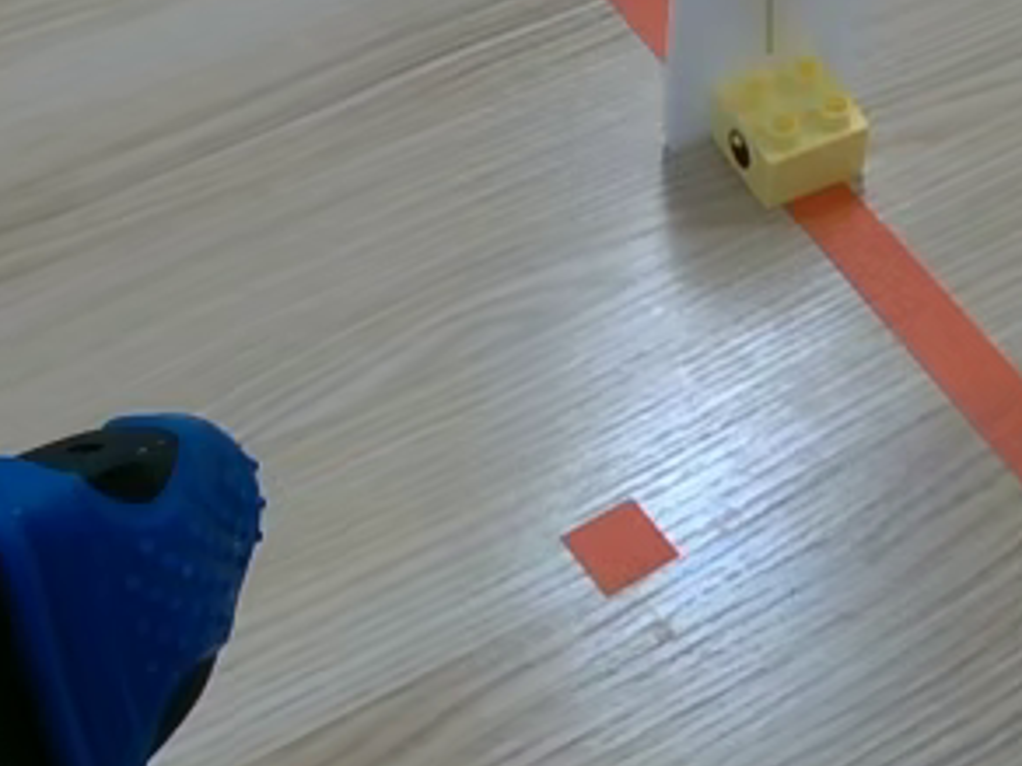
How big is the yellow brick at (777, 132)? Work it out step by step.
Real size ≈ 3.9 cm
Endpoints: (722, 151), (855, 107)
Size in pixels = √((855 − 722)² + (151 − 107)²) = 140 px
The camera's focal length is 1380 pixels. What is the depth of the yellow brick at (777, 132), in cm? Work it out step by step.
Depth = focal length × real size / size in pixels = 1380 × 3.9 / 140 = 38.4 cm
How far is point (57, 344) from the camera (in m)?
0.36
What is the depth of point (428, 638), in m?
0.31
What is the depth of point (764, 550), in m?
0.32
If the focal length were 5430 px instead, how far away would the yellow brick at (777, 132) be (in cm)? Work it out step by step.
Depth = focal length × real size / size in pixels = 5430 × 3.9 / 140 = 151.3 cm
